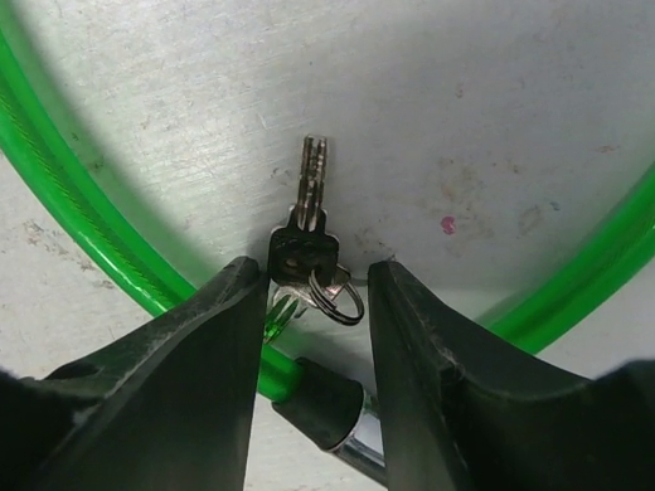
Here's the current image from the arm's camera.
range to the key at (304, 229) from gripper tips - 13 mm
